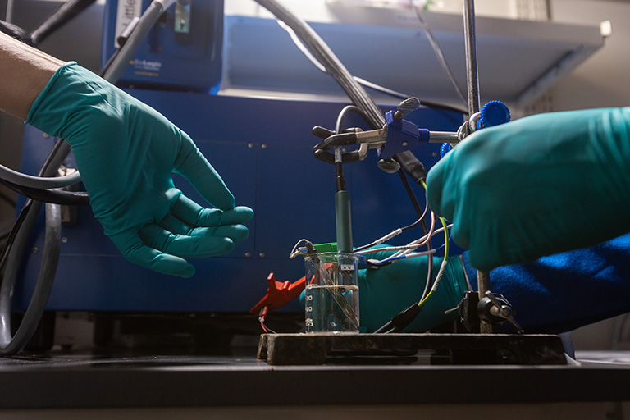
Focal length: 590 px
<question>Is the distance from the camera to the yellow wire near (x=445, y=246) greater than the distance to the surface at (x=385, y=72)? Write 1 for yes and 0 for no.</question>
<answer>0</answer>
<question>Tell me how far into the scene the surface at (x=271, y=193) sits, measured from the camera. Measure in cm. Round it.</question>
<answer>Somewhere near 66cm.</answer>
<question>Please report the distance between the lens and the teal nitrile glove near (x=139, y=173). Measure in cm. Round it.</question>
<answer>It's about 55cm away.</answer>
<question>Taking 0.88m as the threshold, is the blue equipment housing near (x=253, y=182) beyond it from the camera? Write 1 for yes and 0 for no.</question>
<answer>0</answer>
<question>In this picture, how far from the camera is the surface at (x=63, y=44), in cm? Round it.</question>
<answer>Roughly 83cm from the viewpoint.</answer>
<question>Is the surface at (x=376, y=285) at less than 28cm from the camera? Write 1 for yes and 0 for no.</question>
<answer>0</answer>
